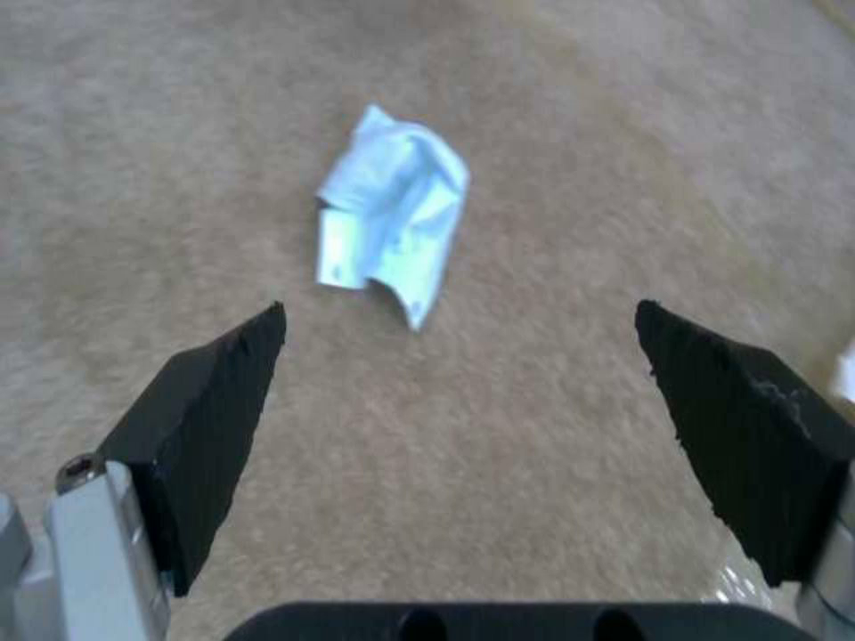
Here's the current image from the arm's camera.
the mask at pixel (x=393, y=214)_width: 8.6 cm
